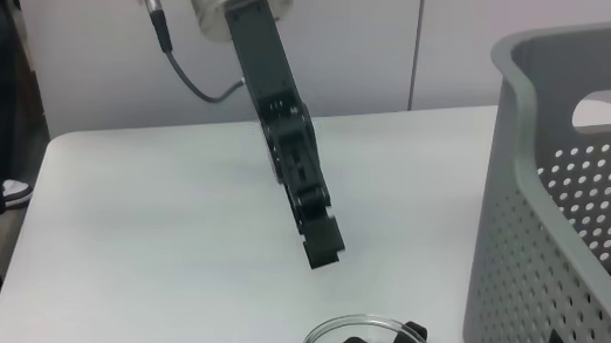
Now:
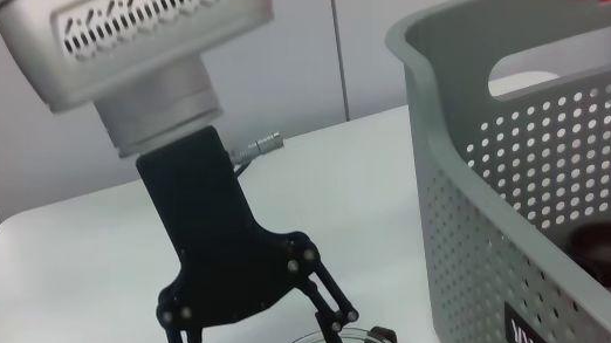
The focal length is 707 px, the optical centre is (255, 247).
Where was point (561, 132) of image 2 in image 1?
out of view
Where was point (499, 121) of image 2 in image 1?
[573, 151]
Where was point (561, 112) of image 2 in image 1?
out of view
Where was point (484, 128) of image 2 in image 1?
[557, 155]
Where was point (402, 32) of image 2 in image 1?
[508, 49]
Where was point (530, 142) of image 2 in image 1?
[597, 177]
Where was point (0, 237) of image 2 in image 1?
[52, 153]
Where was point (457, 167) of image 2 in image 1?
[535, 191]
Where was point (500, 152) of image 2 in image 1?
[566, 181]
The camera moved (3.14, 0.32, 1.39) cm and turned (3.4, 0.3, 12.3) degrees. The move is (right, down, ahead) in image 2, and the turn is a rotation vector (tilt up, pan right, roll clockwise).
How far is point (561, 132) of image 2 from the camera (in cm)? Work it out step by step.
Same point in image 1: out of view, so can't triangulate
Estimated depth ≈ 44.4 cm
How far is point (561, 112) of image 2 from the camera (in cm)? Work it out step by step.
Same point in image 1: out of view, so can't triangulate
Estimated depth ≈ 43.7 cm
